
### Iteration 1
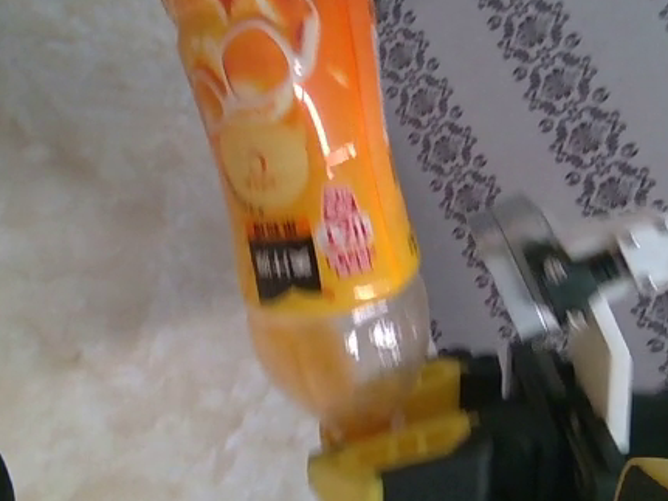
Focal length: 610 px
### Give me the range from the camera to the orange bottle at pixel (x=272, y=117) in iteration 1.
0.164 meters.

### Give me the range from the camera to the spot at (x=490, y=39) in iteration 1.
0.639 meters.


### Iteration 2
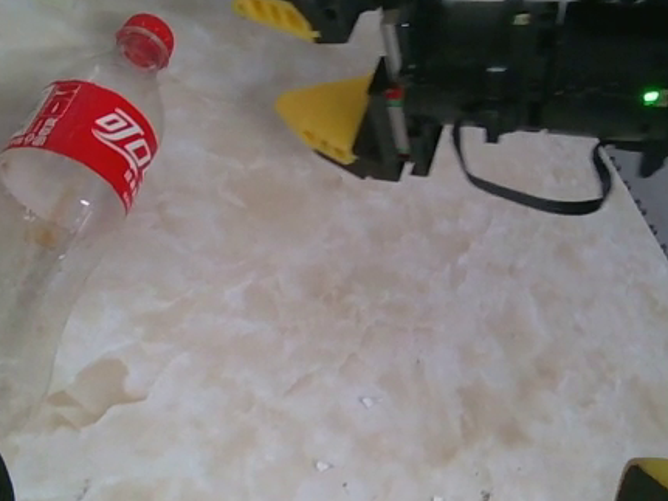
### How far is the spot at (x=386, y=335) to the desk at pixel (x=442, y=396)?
0.055 meters.

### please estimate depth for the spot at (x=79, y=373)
0.285 meters.

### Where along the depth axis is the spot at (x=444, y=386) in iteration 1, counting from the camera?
0.237 meters.


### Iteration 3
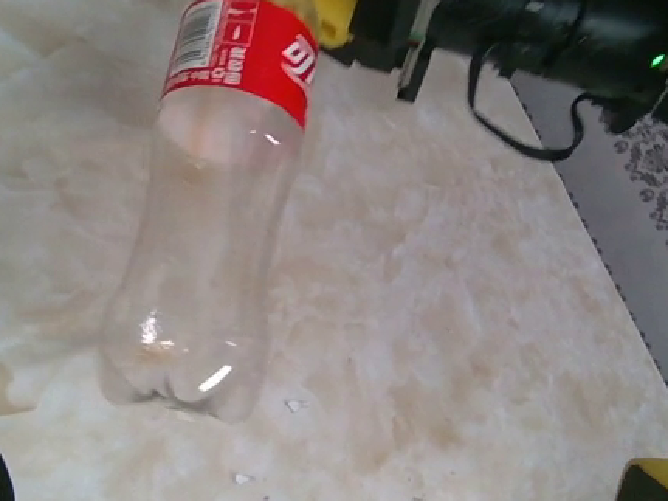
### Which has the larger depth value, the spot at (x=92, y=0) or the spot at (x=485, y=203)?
The spot at (x=485, y=203).

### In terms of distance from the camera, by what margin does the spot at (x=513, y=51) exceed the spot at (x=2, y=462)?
0.190 meters.

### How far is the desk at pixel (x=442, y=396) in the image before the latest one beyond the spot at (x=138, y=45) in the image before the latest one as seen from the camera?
0.064 meters.

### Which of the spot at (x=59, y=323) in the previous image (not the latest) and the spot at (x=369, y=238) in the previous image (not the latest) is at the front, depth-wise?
The spot at (x=59, y=323) in the previous image (not the latest).


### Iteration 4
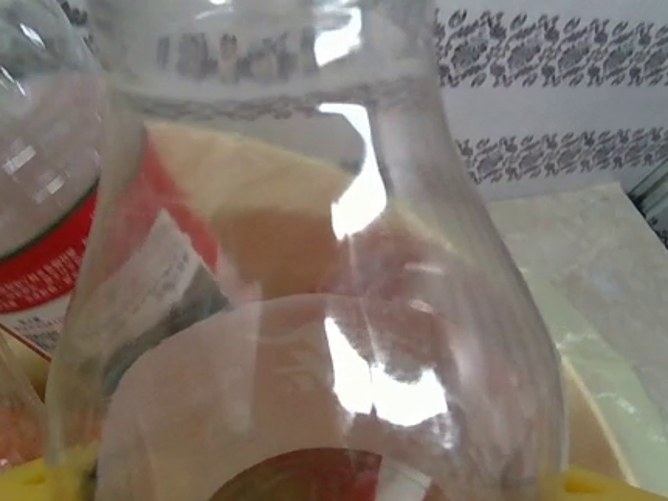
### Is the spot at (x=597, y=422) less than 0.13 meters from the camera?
No.

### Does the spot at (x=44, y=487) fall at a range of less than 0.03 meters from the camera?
No.


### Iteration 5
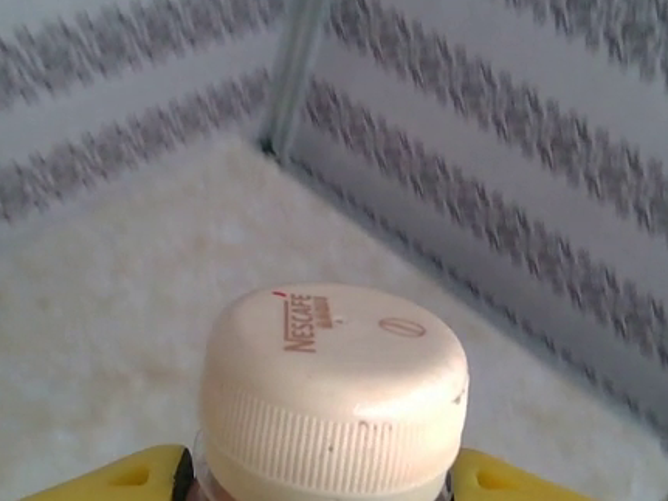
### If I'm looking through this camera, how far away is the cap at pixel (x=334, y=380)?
0.066 meters.


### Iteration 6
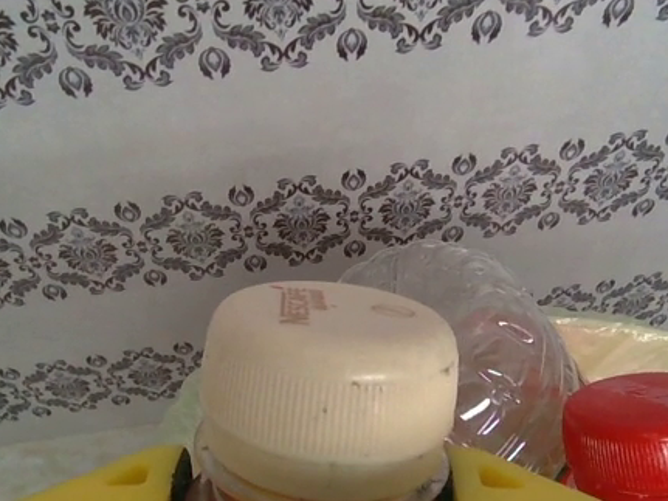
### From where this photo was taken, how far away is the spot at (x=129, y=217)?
0.318 meters.

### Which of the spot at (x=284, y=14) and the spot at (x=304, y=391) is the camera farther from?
The spot at (x=284, y=14).

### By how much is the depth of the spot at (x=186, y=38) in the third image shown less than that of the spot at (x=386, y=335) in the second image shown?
0.155 meters.

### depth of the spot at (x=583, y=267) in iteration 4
0.690 meters.

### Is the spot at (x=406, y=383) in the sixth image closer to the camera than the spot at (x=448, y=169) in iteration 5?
Yes.

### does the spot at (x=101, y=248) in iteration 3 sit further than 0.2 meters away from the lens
Yes.

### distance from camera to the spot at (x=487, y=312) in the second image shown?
0.460 meters.

